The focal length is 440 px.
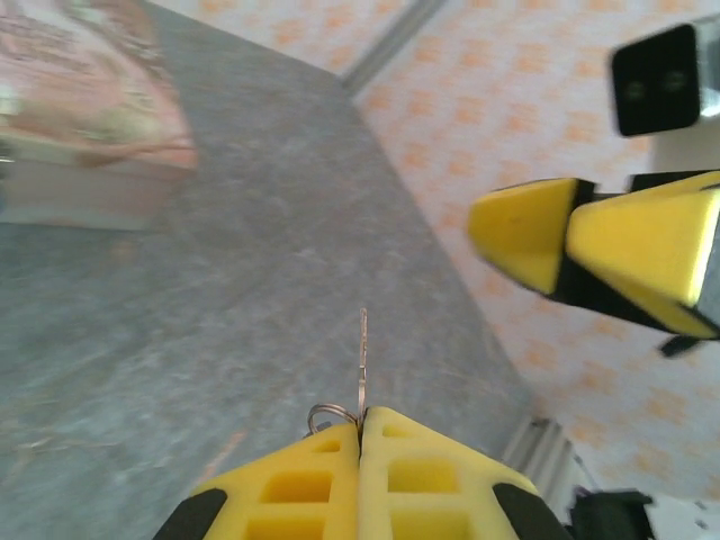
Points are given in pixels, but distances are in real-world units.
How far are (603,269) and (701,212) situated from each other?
29 millimetres

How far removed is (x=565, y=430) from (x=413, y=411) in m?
0.403

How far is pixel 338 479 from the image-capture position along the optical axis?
0.219 feet

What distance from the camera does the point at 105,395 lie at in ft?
0.915

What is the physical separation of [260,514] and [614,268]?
12.3 centimetres

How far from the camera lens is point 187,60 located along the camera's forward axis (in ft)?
1.742

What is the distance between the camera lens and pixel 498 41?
0.731m

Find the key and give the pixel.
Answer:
(362,360)

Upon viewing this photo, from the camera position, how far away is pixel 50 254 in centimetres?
30.0

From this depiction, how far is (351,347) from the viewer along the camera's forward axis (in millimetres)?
473

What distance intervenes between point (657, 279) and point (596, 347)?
2.143 feet

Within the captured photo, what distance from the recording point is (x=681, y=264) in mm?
126

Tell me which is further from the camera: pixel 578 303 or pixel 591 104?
pixel 591 104

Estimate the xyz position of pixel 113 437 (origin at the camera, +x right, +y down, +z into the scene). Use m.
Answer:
(-0.149, 0.102, 0.270)

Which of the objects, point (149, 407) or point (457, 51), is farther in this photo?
point (457, 51)

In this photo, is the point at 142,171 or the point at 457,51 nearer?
the point at 142,171

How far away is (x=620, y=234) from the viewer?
0.133 m

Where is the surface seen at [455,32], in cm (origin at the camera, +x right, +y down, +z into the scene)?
(17.7, -42.0, 77.3)
